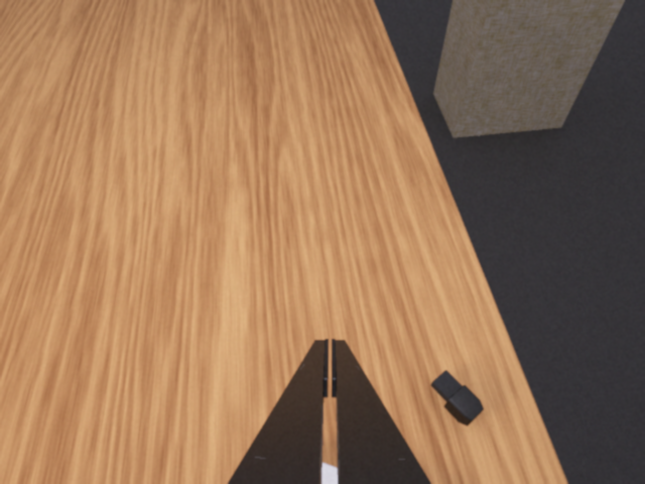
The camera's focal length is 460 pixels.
### Distance of the surface at 397,395 from the lens?
34.6cm

### Could you estimate how far the surface at 105,98 is from the camera?
57.6cm

### Can you tell how far the plug located at 458,398 is from the camera?
32.6cm

### what is distance of the surface at 128,155 to the camera
51.1cm

### Say the depth of the surface at 155,480.
31.3cm

### how far away is the surface at 359,270 from the camera in this shot
41.4cm

### From this vantage point, how far off is the surface at 570,4?
144.0cm

